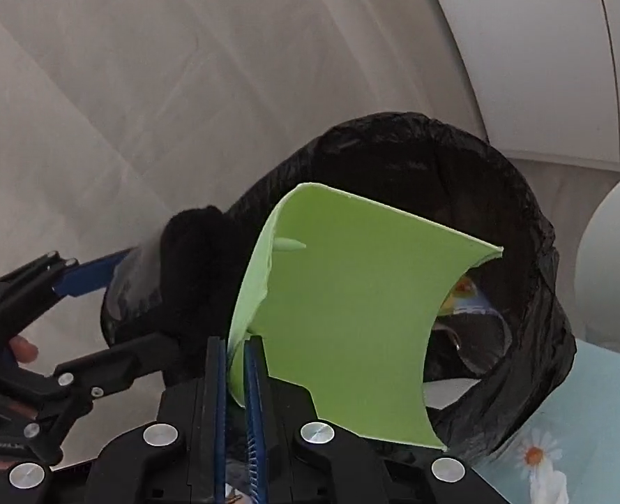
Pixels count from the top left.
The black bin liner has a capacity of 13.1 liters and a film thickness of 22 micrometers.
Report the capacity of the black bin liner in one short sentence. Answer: The black bin liner has a capacity of 13.1 liters.
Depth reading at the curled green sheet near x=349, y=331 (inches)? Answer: 5.6 inches
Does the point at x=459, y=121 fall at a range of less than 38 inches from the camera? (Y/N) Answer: N
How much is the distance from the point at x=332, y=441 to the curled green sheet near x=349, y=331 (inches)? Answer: 2.6 inches
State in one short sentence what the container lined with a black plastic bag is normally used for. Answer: It is normally used for collecting trash.
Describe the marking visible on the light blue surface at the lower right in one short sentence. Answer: It has a daisy-like flower with white petals and an orange center.
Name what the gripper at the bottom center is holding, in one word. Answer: Sheet
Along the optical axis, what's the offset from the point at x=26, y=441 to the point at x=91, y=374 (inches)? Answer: 1.4 inches
